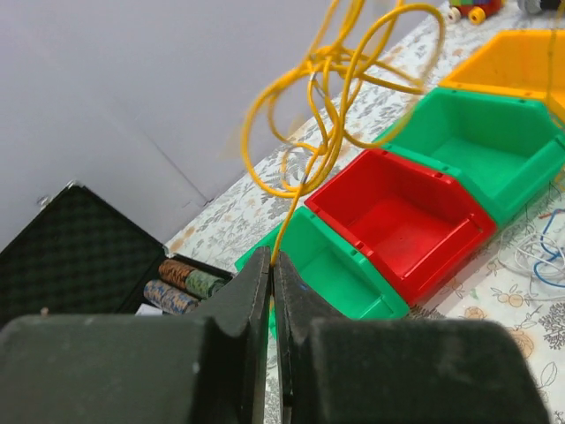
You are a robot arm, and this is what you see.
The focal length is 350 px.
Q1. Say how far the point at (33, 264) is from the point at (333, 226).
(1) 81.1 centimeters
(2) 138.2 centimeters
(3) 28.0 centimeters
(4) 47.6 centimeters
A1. (4)

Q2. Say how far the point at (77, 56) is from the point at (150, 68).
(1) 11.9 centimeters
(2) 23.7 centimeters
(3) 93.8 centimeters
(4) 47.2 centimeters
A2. (1)

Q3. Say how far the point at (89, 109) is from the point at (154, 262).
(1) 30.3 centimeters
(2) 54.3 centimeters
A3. (1)

